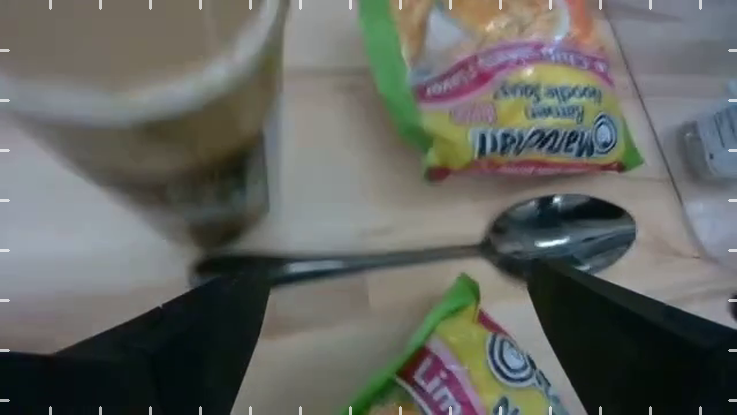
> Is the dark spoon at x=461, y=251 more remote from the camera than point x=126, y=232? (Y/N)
Y.
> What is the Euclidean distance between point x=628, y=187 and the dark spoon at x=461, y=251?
Around 0.125 metres.
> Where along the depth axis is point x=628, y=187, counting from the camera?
Around 0.227 metres.
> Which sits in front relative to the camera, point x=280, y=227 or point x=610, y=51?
Point x=280, y=227.
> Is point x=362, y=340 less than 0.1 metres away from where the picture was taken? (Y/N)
N.
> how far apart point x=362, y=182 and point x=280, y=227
Around 0.045 metres.
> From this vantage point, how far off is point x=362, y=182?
Around 0.185 metres.
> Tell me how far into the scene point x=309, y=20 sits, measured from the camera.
Around 0.206 metres.
